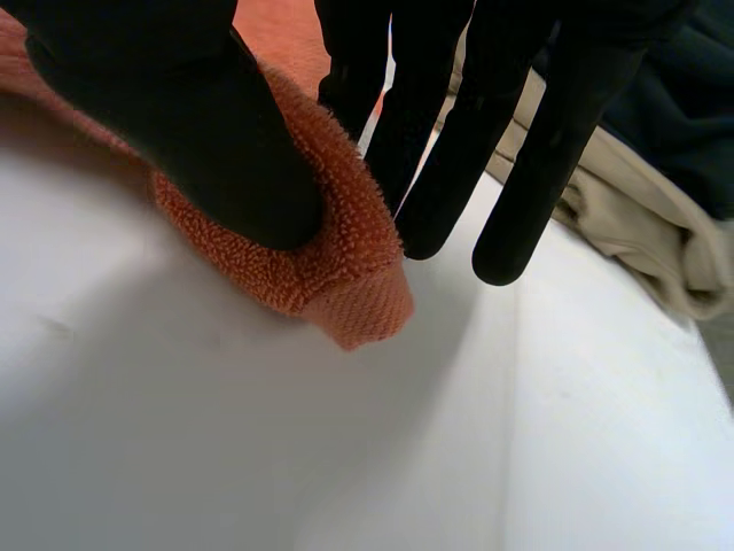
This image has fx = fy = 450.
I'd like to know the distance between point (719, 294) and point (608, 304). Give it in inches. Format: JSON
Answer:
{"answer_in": 2.6}
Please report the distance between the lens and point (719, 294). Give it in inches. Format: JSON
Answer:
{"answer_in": 9.5}
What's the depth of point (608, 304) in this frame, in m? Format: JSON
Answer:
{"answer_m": 0.230}
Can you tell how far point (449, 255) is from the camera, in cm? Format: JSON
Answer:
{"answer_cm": 19.0}
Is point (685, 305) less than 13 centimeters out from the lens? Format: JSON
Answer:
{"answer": false}
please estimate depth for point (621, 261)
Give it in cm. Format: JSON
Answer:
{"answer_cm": 27.1}
